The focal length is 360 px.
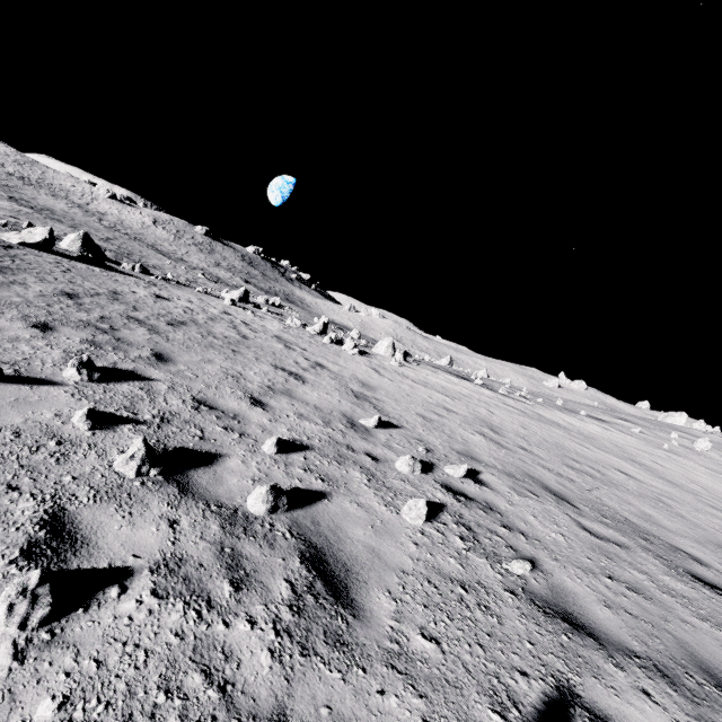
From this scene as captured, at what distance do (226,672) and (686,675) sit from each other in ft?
13.6

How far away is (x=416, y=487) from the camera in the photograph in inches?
208

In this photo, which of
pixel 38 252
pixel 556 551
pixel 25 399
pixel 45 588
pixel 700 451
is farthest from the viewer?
pixel 700 451

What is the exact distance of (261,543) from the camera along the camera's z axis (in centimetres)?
310

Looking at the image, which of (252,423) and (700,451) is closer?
(252,423)

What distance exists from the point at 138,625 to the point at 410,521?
2.89 meters

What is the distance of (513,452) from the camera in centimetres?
916

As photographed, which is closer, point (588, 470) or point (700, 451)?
point (588, 470)

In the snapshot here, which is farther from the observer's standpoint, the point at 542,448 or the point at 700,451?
the point at 700,451

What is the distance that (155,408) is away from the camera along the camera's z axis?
4.89 metres

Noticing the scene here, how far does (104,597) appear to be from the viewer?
2197 mm

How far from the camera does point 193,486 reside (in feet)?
11.6

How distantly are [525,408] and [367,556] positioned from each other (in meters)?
15.4

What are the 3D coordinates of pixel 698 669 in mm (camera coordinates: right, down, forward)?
(3259, 2976, 3482)

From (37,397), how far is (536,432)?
13.1 metres

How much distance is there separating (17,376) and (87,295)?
760 cm

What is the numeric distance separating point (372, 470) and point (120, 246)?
1666 inches

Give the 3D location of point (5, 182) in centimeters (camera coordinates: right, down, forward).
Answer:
(-5238, -2631, 5312)

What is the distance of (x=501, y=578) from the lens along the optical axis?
3820mm

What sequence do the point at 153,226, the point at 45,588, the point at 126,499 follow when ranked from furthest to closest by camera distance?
the point at 153,226 → the point at 126,499 → the point at 45,588

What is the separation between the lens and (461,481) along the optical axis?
6.16m

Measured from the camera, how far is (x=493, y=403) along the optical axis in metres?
15.6

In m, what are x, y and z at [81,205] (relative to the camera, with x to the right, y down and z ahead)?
(-51.05, -28.36, 66.00)
